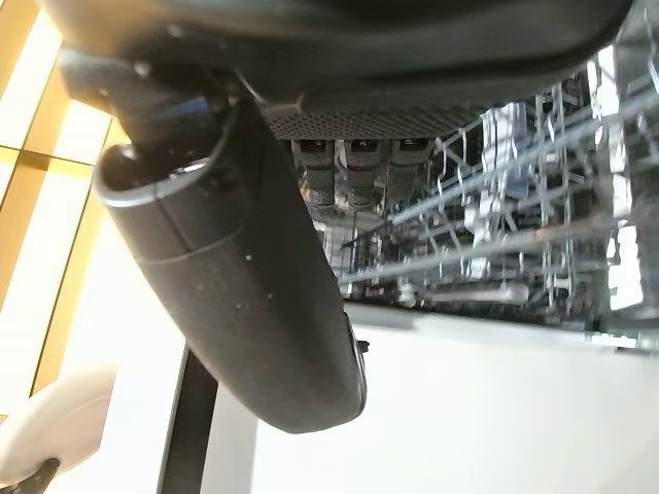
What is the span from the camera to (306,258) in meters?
0.06

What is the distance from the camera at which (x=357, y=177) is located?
0.458ft

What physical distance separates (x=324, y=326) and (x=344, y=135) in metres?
0.05

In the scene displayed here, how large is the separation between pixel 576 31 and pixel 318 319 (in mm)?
60

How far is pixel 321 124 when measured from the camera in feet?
0.24

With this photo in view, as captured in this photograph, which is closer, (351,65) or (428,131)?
(351,65)

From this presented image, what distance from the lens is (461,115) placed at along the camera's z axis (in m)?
0.07

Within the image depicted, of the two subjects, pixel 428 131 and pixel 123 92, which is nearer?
pixel 123 92

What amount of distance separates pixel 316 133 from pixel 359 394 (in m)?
0.07

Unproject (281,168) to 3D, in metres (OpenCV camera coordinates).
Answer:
(-0.008, -0.015, 0.054)

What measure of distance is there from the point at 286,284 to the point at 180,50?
38 mm

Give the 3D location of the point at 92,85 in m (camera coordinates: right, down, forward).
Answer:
(-0.033, -0.024, 0.044)

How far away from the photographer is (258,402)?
0.07m

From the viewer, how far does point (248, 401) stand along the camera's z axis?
0.07 m

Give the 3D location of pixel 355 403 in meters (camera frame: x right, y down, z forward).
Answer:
(0.007, 0.036, 0.076)

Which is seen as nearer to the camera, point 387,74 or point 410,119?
point 387,74

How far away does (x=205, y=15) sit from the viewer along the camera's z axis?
0.04 meters

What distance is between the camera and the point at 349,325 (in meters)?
0.07

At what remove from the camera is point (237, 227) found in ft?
0.16

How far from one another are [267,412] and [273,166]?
0.170ft

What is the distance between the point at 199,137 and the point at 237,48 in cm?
1.3
